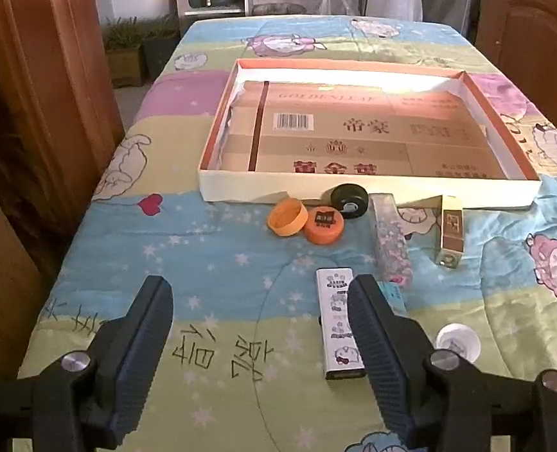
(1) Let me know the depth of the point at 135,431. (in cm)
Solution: I'd say 19.3 cm.
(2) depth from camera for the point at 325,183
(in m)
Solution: It's roughly 0.303 m from the lens.
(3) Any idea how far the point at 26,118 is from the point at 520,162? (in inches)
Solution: Around 17.2 in, point to point.
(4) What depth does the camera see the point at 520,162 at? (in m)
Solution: Looks like 0.325 m.
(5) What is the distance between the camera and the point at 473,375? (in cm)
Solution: The point at 473,375 sits about 7.3 cm away.
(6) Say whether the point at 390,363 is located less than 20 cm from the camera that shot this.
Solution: Yes
